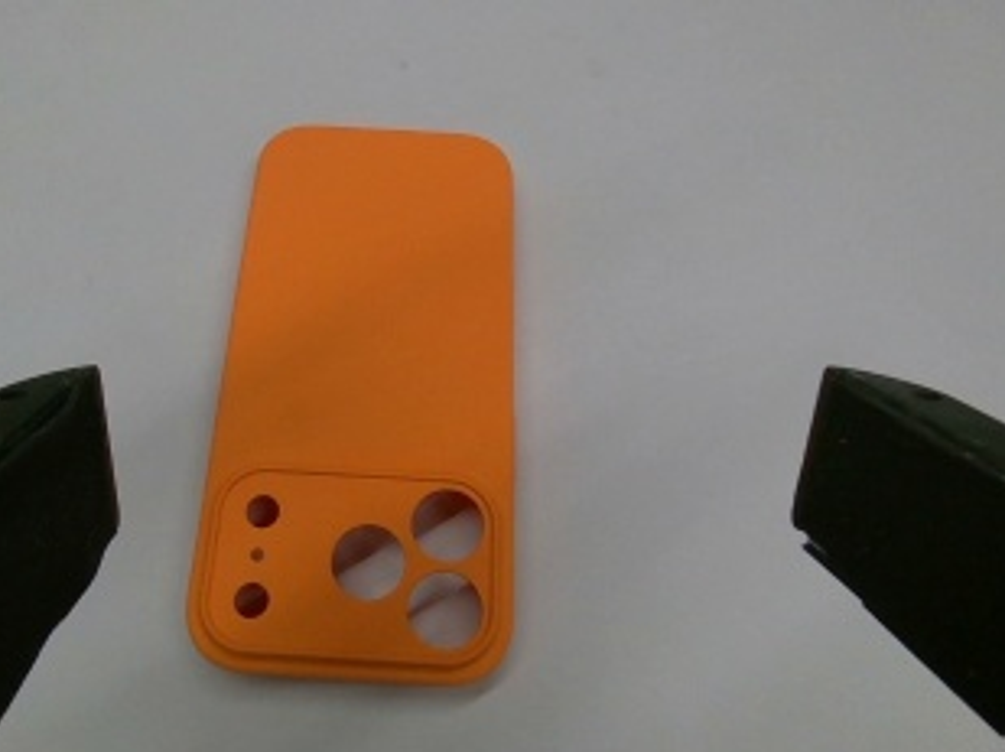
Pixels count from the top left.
Point to the case, then give the depth in centimeters. -> 372,405, 17.9 cm
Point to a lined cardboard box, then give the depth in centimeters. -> not in the image
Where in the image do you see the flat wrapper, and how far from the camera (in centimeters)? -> no flat wrapper in view
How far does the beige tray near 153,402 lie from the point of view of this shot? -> not in frame
